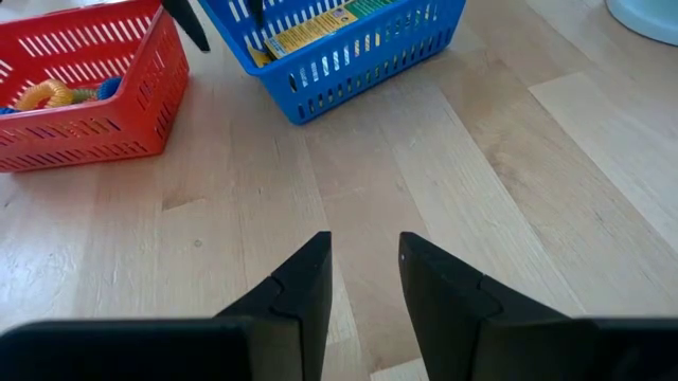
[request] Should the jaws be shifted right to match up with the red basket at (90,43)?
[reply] no
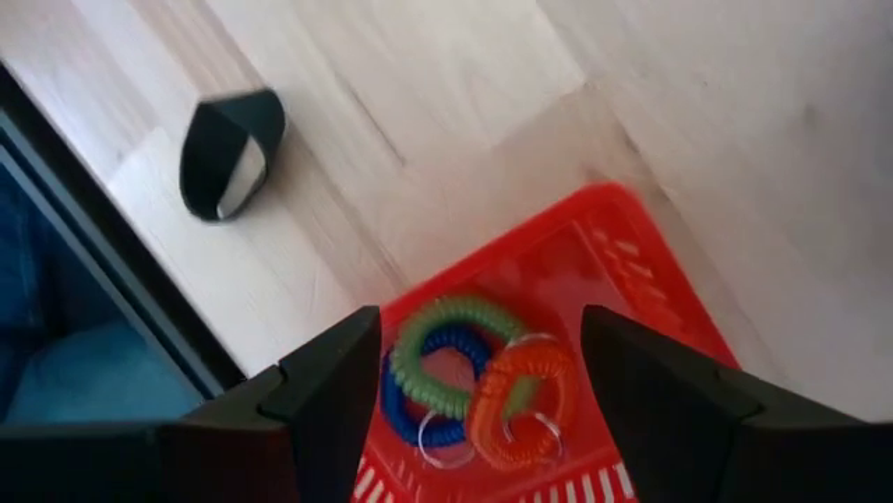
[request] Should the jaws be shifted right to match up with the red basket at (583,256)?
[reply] yes
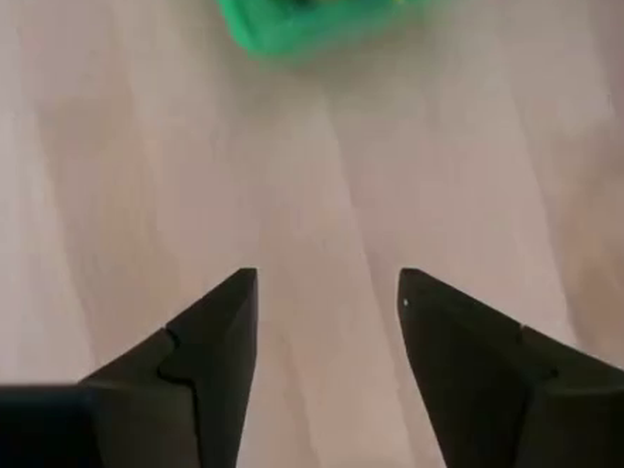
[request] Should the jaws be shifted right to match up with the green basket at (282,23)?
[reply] no
